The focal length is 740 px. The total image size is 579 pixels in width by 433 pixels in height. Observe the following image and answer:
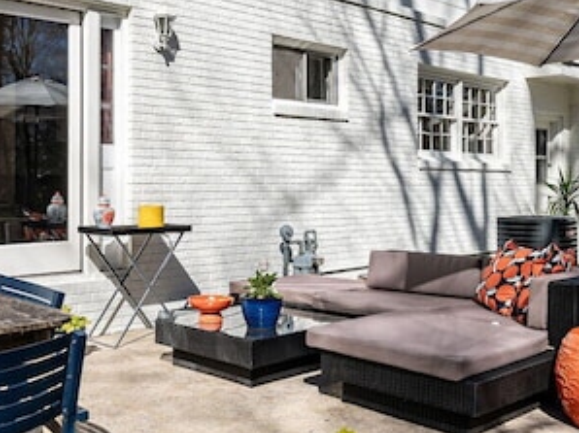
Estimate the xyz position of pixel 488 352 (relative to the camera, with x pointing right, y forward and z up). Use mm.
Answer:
(1043, 4006, -717)

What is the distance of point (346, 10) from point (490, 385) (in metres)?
5.49

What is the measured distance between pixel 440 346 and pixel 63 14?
13.1 ft

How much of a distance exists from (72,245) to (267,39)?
2.92 meters

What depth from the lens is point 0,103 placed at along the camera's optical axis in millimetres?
5538

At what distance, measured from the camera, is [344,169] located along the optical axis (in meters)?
8.31

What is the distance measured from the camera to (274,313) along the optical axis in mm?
5202

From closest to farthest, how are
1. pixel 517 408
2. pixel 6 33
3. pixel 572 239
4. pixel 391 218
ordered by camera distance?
pixel 517 408 → pixel 6 33 → pixel 391 218 → pixel 572 239

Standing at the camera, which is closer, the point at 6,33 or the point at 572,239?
the point at 6,33

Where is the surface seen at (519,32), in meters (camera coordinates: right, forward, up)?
(1.69, 5.63, 1.37)

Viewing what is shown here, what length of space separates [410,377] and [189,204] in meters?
3.25

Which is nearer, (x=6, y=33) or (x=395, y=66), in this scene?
(x=6, y=33)

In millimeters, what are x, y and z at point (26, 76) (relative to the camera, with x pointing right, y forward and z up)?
(-2070, 5701, 1099)

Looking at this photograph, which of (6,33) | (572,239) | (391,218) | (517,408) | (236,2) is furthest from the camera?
(572,239)

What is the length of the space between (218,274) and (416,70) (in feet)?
13.0

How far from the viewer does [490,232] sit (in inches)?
410

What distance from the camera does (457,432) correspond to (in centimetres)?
394

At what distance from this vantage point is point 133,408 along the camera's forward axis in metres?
4.29

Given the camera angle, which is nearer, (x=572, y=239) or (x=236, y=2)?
(x=236, y=2)

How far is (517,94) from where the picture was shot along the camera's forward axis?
1102 cm

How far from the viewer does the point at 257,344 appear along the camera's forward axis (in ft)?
15.6

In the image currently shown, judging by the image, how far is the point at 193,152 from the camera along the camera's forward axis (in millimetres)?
6750

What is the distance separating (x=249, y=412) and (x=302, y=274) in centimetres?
293
